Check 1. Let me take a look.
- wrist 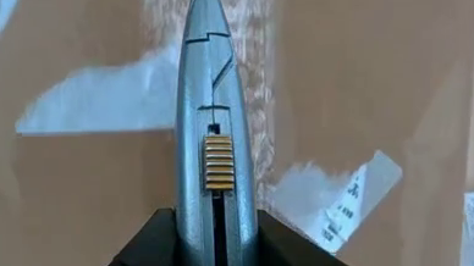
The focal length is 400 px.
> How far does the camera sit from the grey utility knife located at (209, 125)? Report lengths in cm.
9 centimetres
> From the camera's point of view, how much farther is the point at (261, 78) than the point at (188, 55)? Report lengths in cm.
6 centimetres
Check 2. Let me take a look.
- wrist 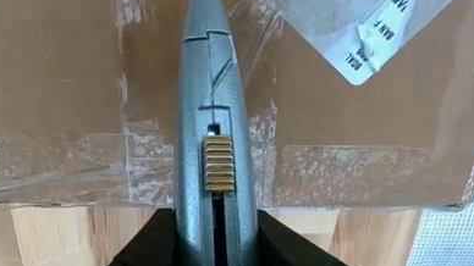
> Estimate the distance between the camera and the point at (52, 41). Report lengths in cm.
11 centimetres
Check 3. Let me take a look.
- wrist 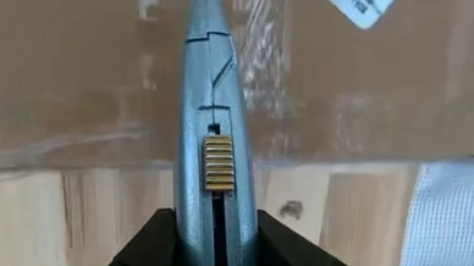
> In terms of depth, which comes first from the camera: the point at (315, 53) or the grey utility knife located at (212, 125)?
the grey utility knife located at (212, 125)
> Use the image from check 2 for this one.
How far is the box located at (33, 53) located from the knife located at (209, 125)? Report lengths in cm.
6 centimetres
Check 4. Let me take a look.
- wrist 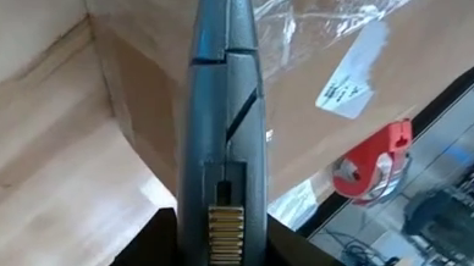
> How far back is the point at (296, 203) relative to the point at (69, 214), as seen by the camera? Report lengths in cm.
24 centimetres
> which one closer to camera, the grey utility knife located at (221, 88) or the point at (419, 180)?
the grey utility knife located at (221, 88)
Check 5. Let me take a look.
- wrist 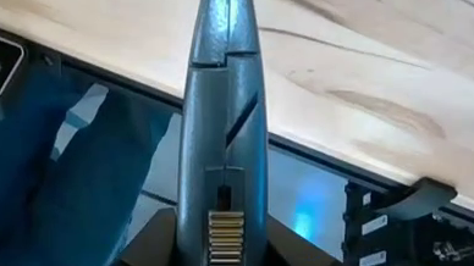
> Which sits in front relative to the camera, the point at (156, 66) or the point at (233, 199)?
the point at (233, 199)
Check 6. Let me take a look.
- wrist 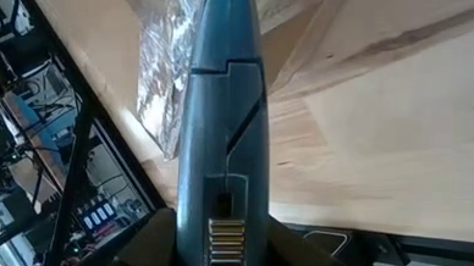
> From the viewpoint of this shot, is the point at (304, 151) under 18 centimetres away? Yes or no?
no
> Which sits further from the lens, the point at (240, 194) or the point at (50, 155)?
the point at (50, 155)
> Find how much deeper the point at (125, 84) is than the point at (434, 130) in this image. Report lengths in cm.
29 centimetres
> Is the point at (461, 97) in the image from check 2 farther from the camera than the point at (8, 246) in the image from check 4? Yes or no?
no
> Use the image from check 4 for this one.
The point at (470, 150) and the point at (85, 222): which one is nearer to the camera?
the point at (85, 222)
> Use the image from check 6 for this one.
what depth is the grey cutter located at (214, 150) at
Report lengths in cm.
8 centimetres
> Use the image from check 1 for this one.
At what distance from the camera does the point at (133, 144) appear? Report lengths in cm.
15 centimetres
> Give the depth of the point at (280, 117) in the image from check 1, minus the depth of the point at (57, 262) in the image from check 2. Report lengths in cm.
-10 centimetres
